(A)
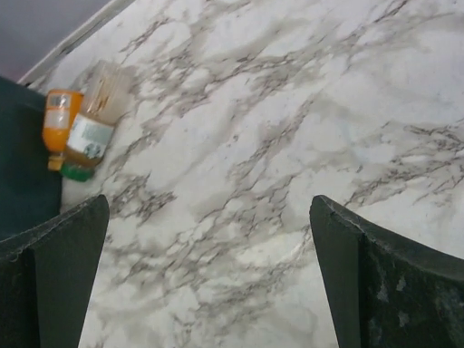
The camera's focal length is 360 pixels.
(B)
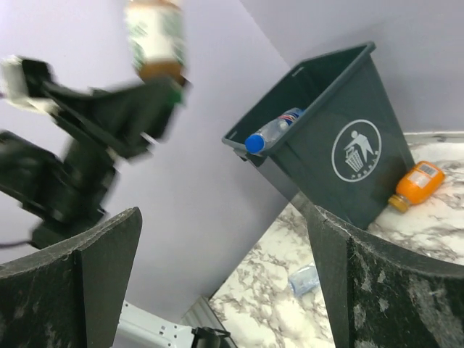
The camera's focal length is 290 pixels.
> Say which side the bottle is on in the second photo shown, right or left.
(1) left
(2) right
2
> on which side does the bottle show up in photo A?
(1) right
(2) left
2
